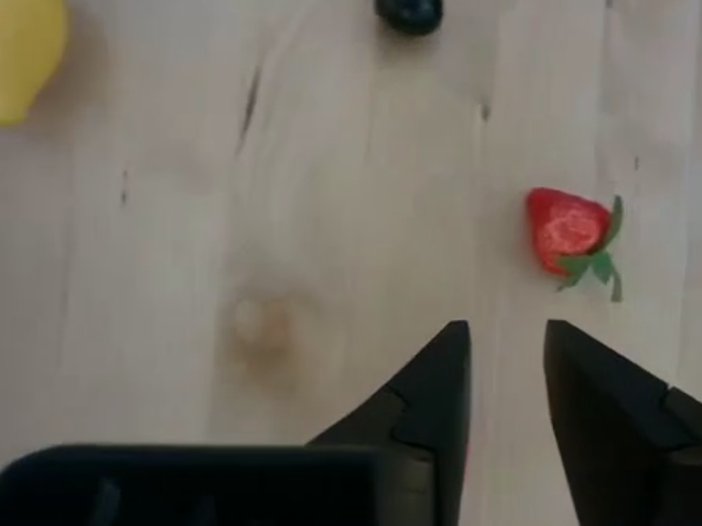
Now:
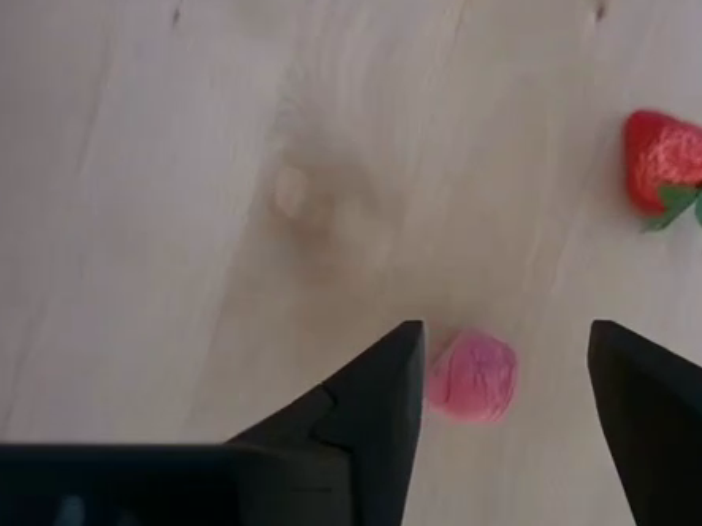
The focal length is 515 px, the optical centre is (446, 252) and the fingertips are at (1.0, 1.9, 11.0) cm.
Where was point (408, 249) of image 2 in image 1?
[357, 349]
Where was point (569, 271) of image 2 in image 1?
[501, 337]
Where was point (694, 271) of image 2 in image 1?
[609, 317]
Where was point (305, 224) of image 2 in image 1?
[264, 346]
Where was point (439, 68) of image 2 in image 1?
[357, 186]
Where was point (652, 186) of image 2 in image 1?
[552, 257]
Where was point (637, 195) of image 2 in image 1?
[545, 262]
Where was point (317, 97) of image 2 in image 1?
[256, 234]
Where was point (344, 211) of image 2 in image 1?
[297, 328]
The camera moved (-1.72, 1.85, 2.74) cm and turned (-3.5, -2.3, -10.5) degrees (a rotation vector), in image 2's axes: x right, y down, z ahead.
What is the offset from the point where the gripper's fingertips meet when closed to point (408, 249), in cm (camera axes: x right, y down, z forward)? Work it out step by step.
In image 1: (357, 349)
Lens distortion: small
Without the rotation = (357, 349) rotated by (3.5, 2.3, 10.5) degrees = (366, 301)
Parallax in y = 301 − 249 = 52 px
Pixels from centre = 301 − 252 = 49 px
Depth = (focal length × move down − pixels from centre × move ahead) ÷ parallax = (515 × 1.85 − 49 × 2.74) ÷ 52 = (952.75 − 134.26) ÷ 52 = 818.49 ÷ 52 = 15.7 cm
Right of the camera = (x − centre x) × depth ÷ focal length = (408 − 446) × 15.7 ÷ 515 = -1.2 cm
Down from the camera = (y − centre y) × depth ÷ focal length = (249 − 252) × 15.7 ÷ 515 = -0.1 cm
From the fingertips = (right, down, depth) − fingertips = (-1.2, -0.1, 15.7) − (1.0, 1.9, 11.0) = (-2.2, -2.0, 4.7) cm
Between the fingers? no
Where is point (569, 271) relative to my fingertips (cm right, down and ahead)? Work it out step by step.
In image 1: (501, 337)
Lens distortion: small
Without the rotation = (501, 337) rotated by (3.5, 2.3, 10.5) degrees = (508, 316)
Parallax in x = 508 − 569 = -61 px
Pixels from centre = 508 − 446 = 62 px
Depth = (focal length × move right − pixels from centre × move ahead) ÷ parallax = (515 × (-1.72) − 62 × 2.74) ÷ (-61) = (-885.8 − 169.88) ÷ (-61) = -1055.68 ÷ (-61) = 17.3 cm
Right of the camera = (x − centre x) × depth ÷ focal length = (569 − 446) × 17.3 ÷ 515 = 4.1 cm
Down from the camera = (y − centre y) × depth ÷ focal length = (271 − 252) × 17.3 ÷ 515 = 0.6 cm
From the fingertips = (right, down, depth) − fingertips = (4.1, 0.6, 17.3) − (1.0, 1.9, 11.0) = (3.1, -1.3, 6.3) cm
Between the fingers? no
